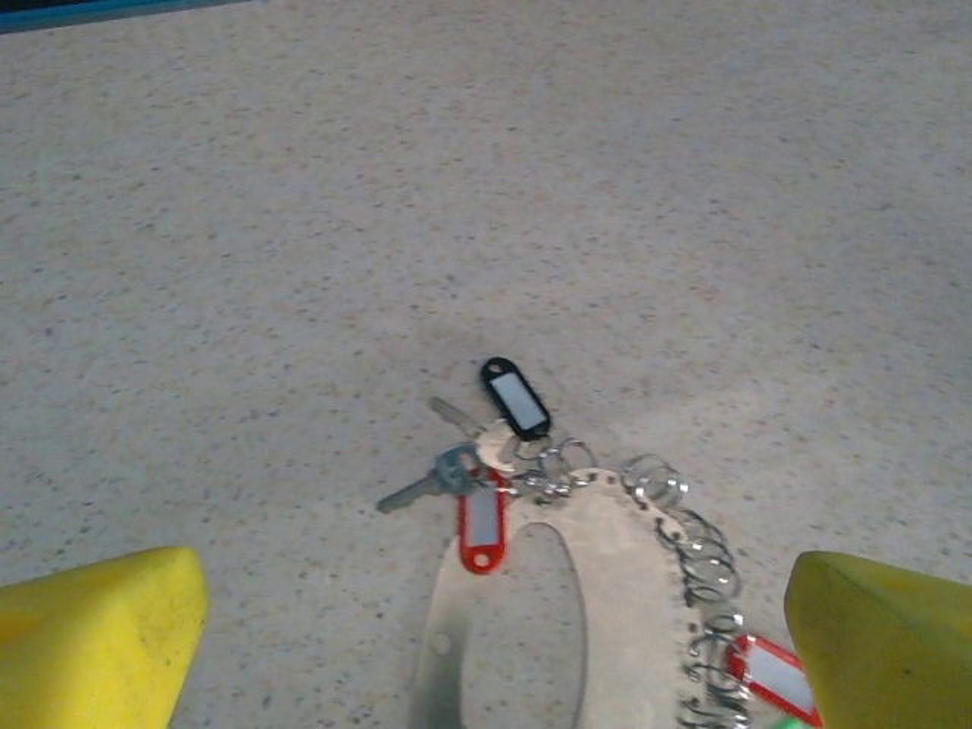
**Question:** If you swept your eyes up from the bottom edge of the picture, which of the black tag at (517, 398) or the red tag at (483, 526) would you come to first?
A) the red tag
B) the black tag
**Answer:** A

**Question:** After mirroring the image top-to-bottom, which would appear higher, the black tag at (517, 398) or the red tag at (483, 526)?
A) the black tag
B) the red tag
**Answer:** B

